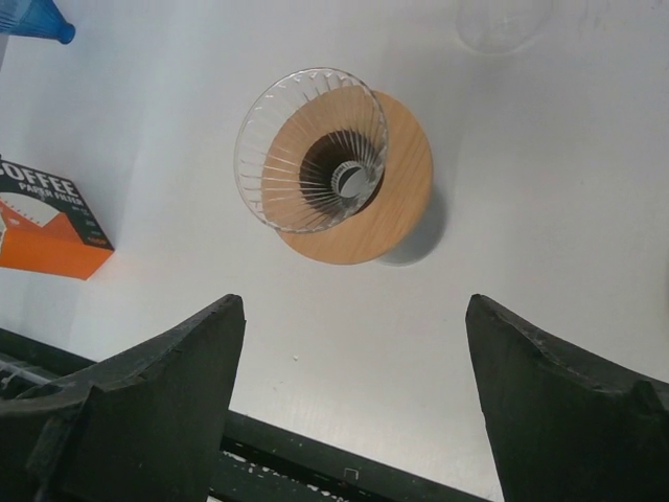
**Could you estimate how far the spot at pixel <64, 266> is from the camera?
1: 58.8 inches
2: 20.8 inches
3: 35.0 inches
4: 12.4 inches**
2

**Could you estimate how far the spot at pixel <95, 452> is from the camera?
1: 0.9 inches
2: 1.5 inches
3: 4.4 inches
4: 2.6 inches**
4

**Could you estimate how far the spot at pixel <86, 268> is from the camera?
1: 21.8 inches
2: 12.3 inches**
1

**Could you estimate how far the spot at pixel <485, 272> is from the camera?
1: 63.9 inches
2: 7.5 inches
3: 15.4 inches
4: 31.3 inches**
3

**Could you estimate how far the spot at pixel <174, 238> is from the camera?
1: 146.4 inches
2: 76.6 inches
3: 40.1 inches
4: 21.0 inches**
4

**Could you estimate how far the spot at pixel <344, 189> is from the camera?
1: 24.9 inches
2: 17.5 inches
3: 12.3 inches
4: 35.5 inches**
3

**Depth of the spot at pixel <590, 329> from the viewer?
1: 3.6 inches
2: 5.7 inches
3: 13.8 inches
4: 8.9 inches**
3

